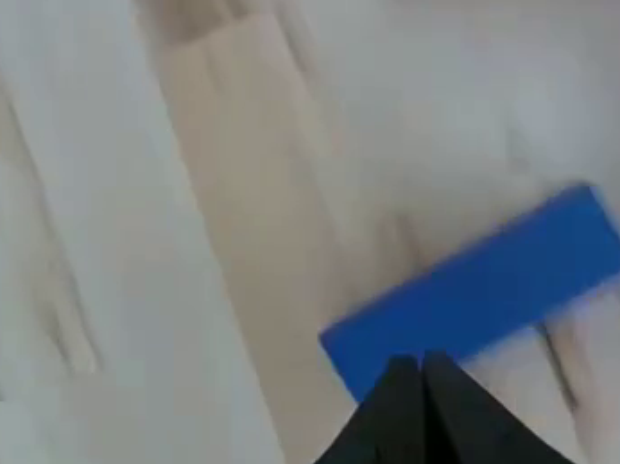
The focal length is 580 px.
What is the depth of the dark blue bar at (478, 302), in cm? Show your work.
Physical span: about 2.4 cm
Edges: (451, 256), (501, 341)
Apparent span = sqrt((501 - 451)^2 + (341 - 256)^2) = 99 px
Distance = focal length * physical span / apparent span = 580 * 2.4 / 99 = 14.1 cm
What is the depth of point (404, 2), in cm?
14.9
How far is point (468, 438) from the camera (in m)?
0.07
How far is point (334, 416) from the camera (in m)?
0.16
